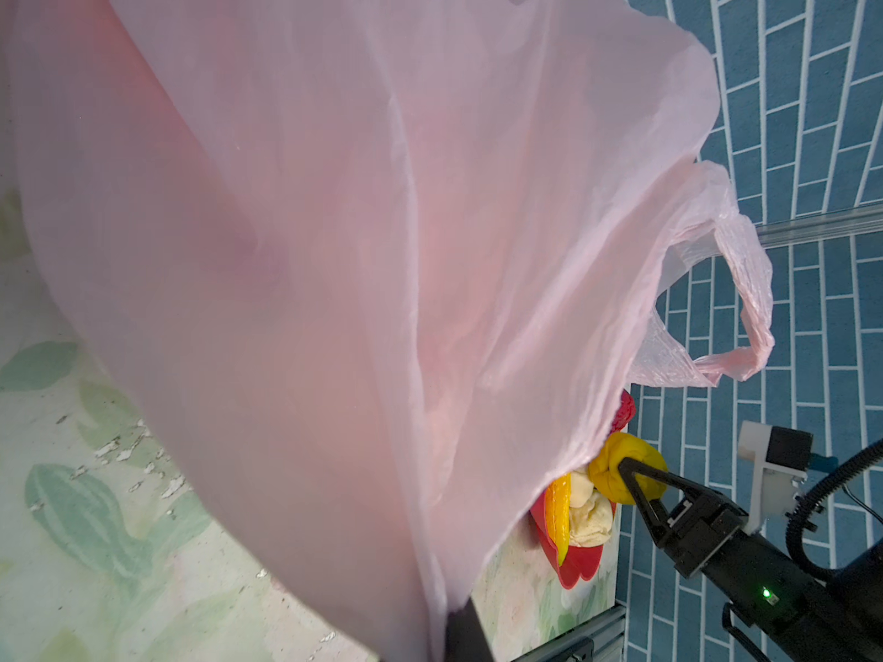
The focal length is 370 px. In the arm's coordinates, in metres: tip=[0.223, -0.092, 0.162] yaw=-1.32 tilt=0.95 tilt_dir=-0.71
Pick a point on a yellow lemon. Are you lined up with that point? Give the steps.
Yellow lemon: at (613, 464)
Spot straight below the gripper: (204, 470)
Offset right in the image ≈ 0.326 m
Offset up in the image ≈ -0.038 m
Image right, in the arm's axes = (cos(yaw), sin(yaw)) = (cos(-1.32), sin(-1.32)) = (0.248, -0.969)
Image up, in the arm's axes = (-sin(yaw), cos(yaw)) = (0.969, 0.248)
Move = offset right × image right + offset up × image up = 0.326 × (0.248, -0.969) + (-0.038) × (0.969, 0.248) = (0.044, -0.325) m
New position = tip + move = (0.223, -0.092) + (0.044, -0.325) = (0.267, -0.417) m
Distance to move = √(0.044² + (-0.325)²) = 0.328 m
Lined up (within 0.02 m)? 0.328 ≥ 0.02, so no
